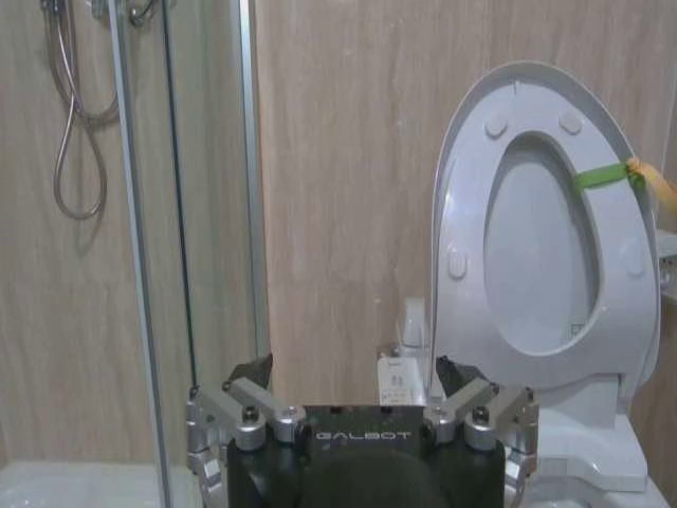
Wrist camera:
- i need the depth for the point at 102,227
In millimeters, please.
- 1032 millimeters
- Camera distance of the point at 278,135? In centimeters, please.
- 94.8 centimeters
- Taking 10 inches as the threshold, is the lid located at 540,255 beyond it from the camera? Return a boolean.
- True
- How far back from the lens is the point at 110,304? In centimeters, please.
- 105.2 centimeters
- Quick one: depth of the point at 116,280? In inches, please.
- 41.1 inches
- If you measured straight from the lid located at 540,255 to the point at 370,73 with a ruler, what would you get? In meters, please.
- 0.539 meters
